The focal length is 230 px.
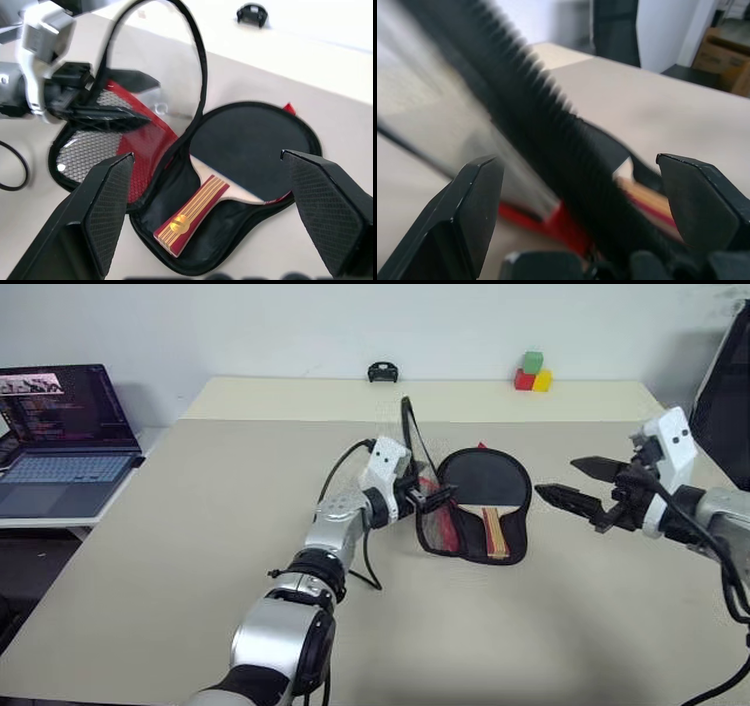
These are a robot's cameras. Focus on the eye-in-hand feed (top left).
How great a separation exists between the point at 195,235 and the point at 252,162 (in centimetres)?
12.1

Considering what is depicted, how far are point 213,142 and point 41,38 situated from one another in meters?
0.23

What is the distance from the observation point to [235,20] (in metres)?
0.62

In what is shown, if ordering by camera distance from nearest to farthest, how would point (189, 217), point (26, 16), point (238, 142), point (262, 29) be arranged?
point (26, 16) → point (189, 217) → point (238, 142) → point (262, 29)

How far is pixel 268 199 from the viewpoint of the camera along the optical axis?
0.887ft

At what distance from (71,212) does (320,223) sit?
3.09 inches

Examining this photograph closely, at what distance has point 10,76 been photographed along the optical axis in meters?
0.23

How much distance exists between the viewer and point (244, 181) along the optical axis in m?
0.28

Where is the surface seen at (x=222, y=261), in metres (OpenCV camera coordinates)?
(0.040, 0.124, 0.232)

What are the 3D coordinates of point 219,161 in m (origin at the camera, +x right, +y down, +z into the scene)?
(0.048, 0.028, 0.306)

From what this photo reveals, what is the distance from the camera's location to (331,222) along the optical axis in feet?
0.23

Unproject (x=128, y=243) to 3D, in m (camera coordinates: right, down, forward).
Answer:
(-0.059, 0.112, 0.248)

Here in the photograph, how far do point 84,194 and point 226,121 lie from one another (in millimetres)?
303

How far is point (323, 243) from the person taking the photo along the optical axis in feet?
0.25

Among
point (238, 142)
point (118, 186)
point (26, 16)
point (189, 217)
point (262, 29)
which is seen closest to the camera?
point (118, 186)

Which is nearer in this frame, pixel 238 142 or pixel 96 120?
pixel 96 120

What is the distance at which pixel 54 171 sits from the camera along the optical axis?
26.7 centimetres

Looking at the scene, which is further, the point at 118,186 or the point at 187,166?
the point at 187,166

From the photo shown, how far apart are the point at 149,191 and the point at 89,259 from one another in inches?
8.27

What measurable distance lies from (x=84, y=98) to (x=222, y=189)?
18.5 centimetres

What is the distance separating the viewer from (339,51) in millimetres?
513

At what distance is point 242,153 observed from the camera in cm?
31.4
